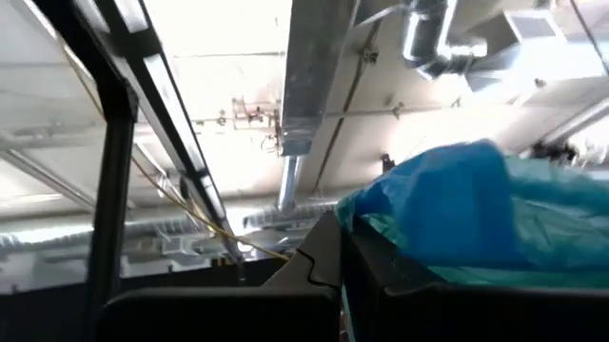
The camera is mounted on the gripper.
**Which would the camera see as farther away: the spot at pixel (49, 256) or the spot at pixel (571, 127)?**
The spot at pixel (49, 256).

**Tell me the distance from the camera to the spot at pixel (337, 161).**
Roughly 4.09 metres.

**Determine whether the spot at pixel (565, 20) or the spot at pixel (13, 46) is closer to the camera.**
The spot at pixel (13, 46).

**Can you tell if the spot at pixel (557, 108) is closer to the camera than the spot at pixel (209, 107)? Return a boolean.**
False

